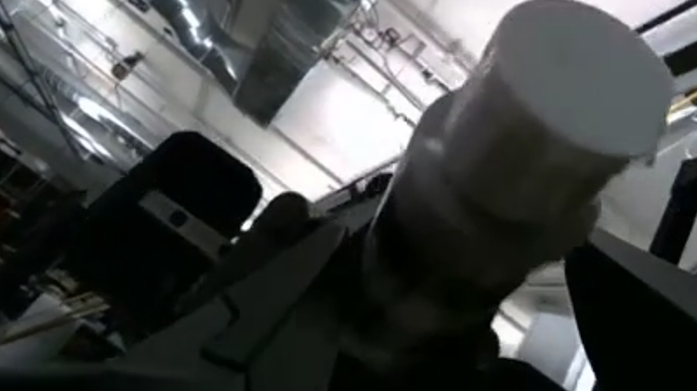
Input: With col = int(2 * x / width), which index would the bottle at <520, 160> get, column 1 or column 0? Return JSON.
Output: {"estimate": "column 1"}
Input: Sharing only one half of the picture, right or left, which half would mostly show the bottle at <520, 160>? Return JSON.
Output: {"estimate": "right"}
